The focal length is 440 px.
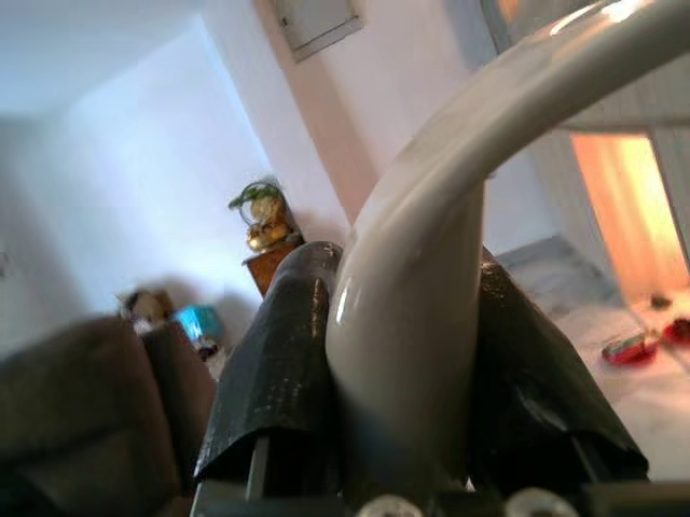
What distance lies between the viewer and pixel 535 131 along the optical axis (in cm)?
6.0

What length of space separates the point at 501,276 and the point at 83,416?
0.93 m

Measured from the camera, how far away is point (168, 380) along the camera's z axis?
87.6 centimetres

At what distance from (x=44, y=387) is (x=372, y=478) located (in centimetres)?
95.4

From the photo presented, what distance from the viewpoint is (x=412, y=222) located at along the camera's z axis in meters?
0.06

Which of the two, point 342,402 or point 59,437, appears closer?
point 342,402

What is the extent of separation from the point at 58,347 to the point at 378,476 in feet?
3.06

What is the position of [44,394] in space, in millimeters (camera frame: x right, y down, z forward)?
(-555, 265, 804)

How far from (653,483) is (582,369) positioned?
0.03 metres

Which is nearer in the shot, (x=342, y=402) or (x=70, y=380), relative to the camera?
(x=342, y=402)

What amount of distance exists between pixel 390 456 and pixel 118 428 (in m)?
0.90

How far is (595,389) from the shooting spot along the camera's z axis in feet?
0.21

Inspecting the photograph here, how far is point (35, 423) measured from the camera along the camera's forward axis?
807 mm

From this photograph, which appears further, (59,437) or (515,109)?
(59,437)

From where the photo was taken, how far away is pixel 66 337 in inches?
32.29

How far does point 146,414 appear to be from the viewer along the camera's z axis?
817mm

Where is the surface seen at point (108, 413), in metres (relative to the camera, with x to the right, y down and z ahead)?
(-0.434, 0.296, 0.797)

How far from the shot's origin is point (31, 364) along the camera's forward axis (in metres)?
0.81

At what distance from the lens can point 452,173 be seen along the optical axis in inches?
2.45

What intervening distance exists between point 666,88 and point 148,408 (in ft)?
3.82

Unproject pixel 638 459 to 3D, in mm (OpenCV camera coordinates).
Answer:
(40, 28, 59)
